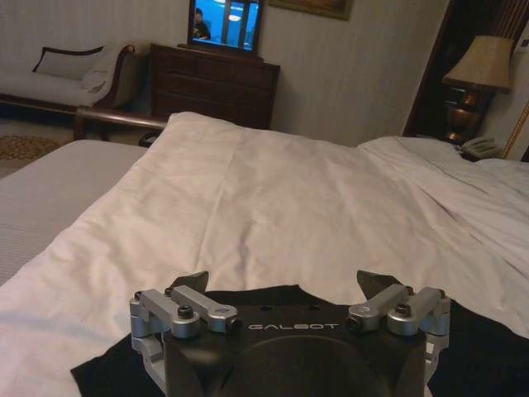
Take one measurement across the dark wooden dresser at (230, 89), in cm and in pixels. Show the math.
Actual span ≈ 112.3 cm
Opposite edges: (152, 79), (274, 95)
Apparent span = √((274 − 152)² + (95 − 79)²) = 123 px
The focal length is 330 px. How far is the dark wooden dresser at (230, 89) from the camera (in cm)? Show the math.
Distance from the camera = focal length × actual span ÷ apparent span = 330 × 112.3 ÷ 123 = 301.3 cm
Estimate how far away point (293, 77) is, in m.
3.454
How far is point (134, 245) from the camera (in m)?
0.642
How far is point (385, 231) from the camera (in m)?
0.879
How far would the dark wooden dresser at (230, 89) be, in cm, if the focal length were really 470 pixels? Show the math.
Distance from the camera = focal length × actual span ÷ apparent span = 470 × 112.3 ÷ 123 = 429.1 cm
